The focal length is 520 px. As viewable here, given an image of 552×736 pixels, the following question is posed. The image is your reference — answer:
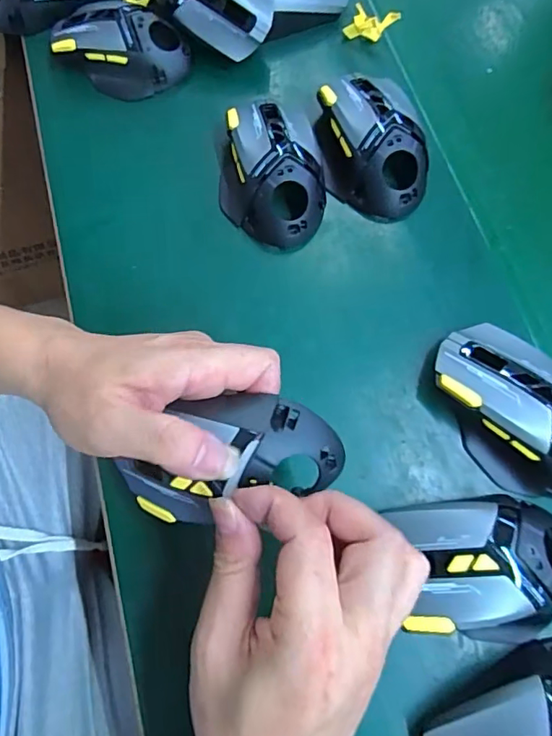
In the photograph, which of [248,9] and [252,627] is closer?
[252,627]

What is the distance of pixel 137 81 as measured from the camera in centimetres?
39.2

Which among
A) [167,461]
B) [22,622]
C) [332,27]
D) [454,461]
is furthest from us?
[332,27]

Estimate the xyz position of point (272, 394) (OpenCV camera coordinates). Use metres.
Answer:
(-0.003, 0.012, 0.270)

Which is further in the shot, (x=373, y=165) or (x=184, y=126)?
(x=184, y=126)

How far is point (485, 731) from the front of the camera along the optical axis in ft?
0.933

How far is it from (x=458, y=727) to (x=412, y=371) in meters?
0.192

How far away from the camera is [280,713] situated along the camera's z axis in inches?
8.14

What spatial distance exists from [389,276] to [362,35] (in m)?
0.213

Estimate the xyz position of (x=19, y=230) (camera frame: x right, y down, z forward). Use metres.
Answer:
(-0.429, -0.232, 0.807)

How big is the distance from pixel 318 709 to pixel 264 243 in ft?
0.896

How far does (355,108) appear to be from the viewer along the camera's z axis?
0.366 m

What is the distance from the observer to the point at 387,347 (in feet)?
1.187

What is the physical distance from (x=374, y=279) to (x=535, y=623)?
0.222m

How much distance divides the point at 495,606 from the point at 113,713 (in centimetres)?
27.9

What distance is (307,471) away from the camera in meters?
0.260

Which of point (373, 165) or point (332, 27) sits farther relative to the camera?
point (332, 27)

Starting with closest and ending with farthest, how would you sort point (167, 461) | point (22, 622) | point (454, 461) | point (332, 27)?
point (167, 461), point (454, 461), point (22, 622), point (332, 27)

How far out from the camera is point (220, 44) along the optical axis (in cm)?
38.8

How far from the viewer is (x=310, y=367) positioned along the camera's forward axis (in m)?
0.360

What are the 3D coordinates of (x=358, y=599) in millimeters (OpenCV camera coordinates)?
(32, 93, 224)

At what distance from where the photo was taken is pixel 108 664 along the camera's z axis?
1.328 feet

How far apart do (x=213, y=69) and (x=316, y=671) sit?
408 mm
